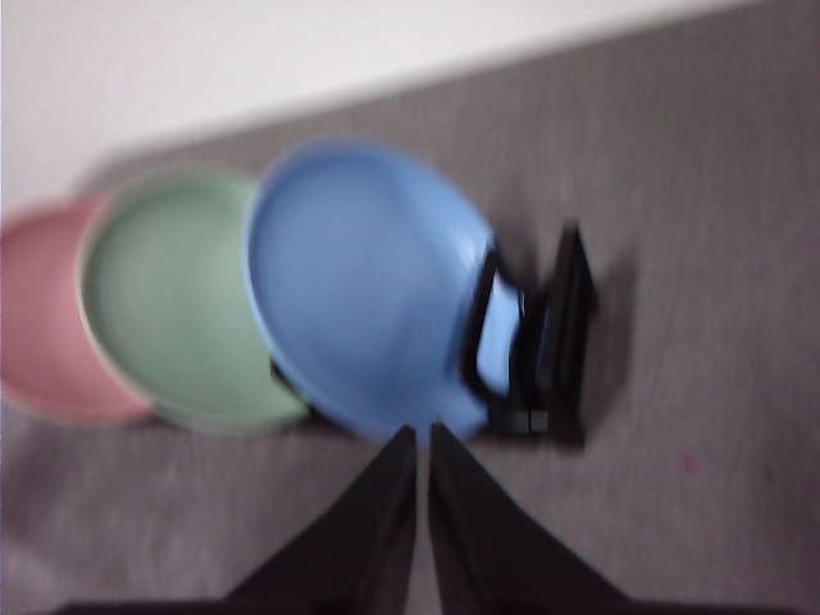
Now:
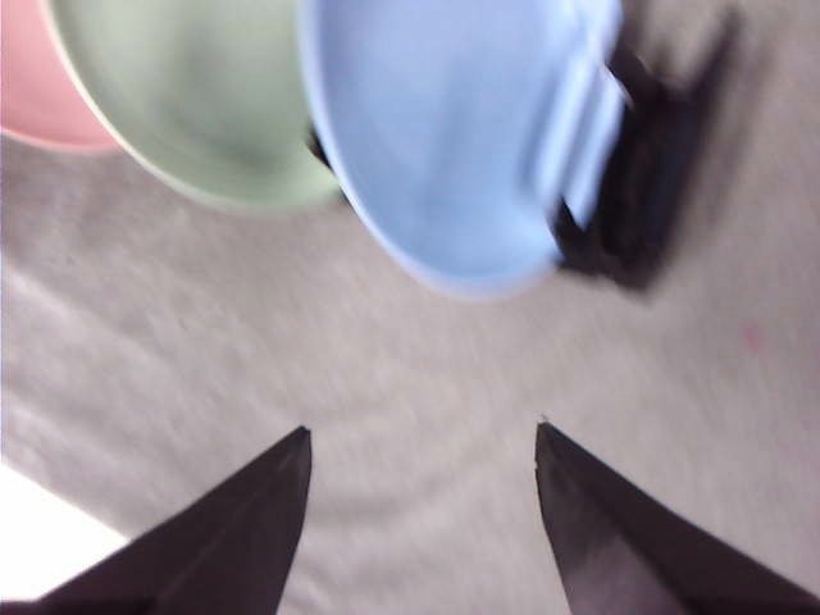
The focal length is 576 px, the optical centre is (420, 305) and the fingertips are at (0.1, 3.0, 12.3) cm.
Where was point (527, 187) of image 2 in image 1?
[450, 371]
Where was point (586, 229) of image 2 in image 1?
[506, 395]
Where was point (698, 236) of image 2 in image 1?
[614, 393]
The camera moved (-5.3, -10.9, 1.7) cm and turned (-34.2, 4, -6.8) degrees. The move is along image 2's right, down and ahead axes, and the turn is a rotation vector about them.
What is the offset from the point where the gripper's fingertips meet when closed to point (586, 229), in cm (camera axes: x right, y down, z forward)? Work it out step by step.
In image 1: (506, 395)
Lens distortion: small
Corrected for the turn = (506, 395) rotated by (34.2, -4, 6.8) degrees = (480, 42)
Parallax in y = 42 − 229 = -187 px
Pixels from centre = 42 − 305 = -263 px
Depth = (focal length × move down − pixels from centre × move ahead) ÷ parallax = (576 × (-10.9) − (-263) × 1.7) ÷ (-187) = (-6278.4 − (-447.1)) ÷ (-187) = -5831.3 ÷ (-187) = 31.2 cm
Right of the camera = (x − centre x) × depth ÷ focal length = (586 − 420) × 31.2 ÷ 576 = 9.0 cm
Down from the camera = (y − centre y) × depth ÷ focal length = (229 − 305) × 31.2 ÷ 576 = -4.1 cm
From the fingertips = (right, down, depth) − fingertips = (9.0, -4.1, 31.2) − (0.1, 3.0, 12.3) = (8.9, -7.1, 18.9) cm
Between the fingers? no
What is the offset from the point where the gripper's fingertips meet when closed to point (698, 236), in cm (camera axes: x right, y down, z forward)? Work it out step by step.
In image 1: (614, 393)
Lens distortion: small
Corrected for the turn = (614, 393) rotated by (34.2, -4, 6.8) degrees = (592, 56)
Parallax in y = 56 − 236 = -180 px
Pixels from centre = 56 − 305 = -249 px
Depth = (focal length × move down − pixels from centre × move ahead) ÷ parallax = (576 × (-10.9) − (-249) × 1.7) ÷ (-180) = (-6278.4 − (-423.3)) ÷ (-180) = -5855.1 ÷ (-180) = 32.5 cm
Right of the camera = (x − centre x) × depth ÷ focal length = (698 − 420) × 32.5 ÷ 576 = 15.7 cm
Down from the camera = (y − centre y) × depth ÷ focal length = (236 − 305) × 32.5 ÷ 576 = -3.9 cm
From the fingertips = (right, down, depth) − fingertips = (15.7, -3.9, 32.5) − (0.1, 3.0, 12.3) = (15.6, -6.9, 20.2) cm
Between the fingers? no
